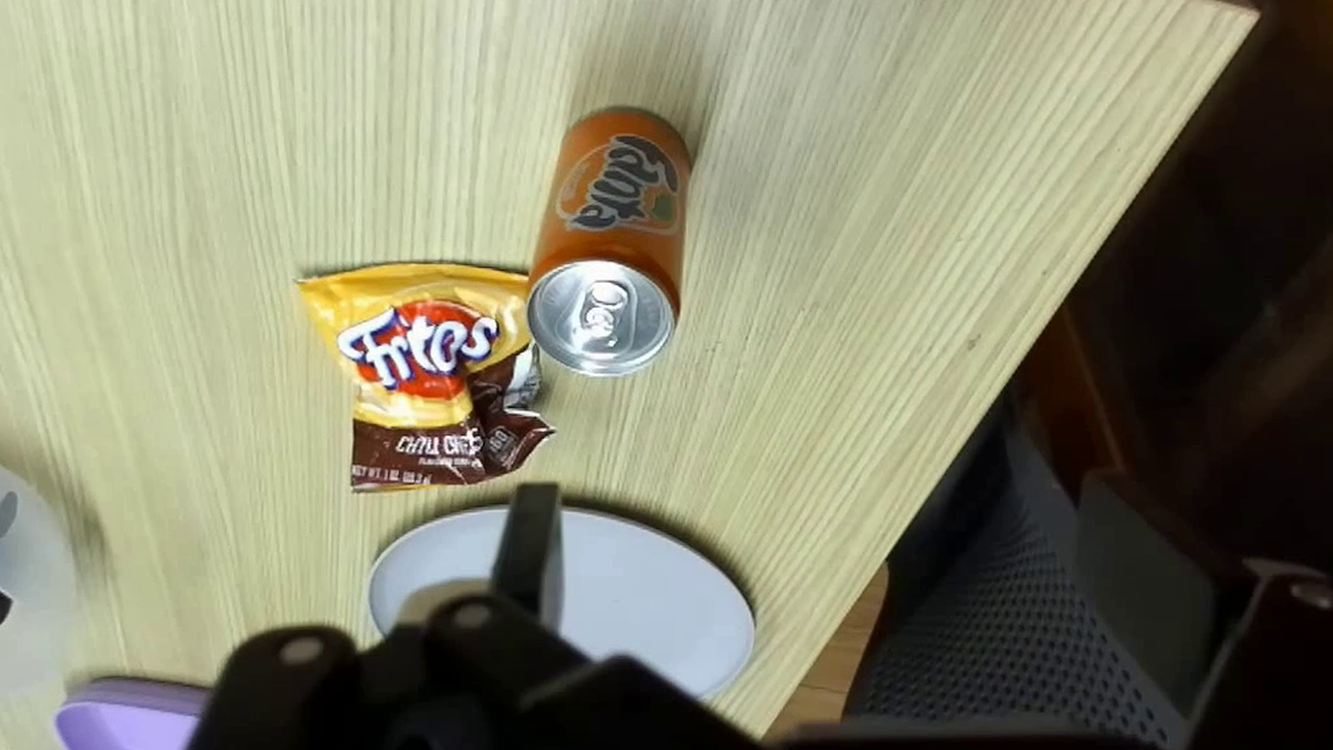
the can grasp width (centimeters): 5.2
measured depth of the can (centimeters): 34.5
